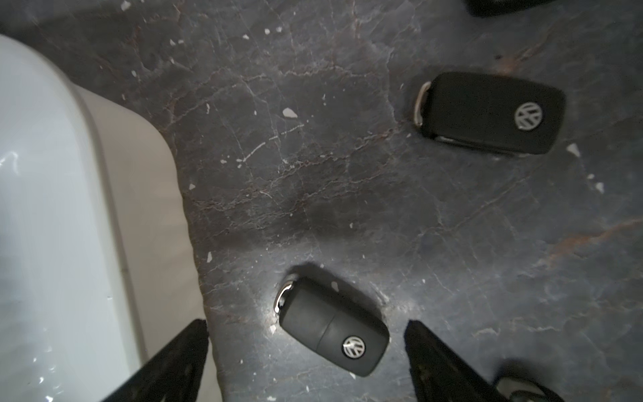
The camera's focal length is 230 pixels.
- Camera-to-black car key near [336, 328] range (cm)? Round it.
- approx. 13 centimetres
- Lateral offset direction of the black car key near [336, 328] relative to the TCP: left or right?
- right
